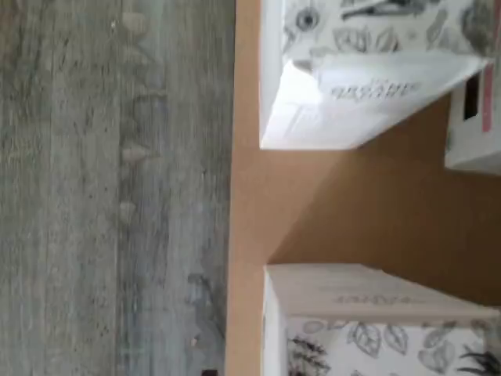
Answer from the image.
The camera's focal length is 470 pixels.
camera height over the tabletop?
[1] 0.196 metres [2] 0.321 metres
[2]
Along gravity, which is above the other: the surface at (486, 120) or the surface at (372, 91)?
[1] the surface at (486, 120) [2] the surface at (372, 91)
[2]
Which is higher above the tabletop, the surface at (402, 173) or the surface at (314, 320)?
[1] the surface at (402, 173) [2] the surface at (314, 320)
[2]
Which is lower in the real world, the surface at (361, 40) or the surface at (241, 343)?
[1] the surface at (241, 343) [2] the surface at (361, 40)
[1]
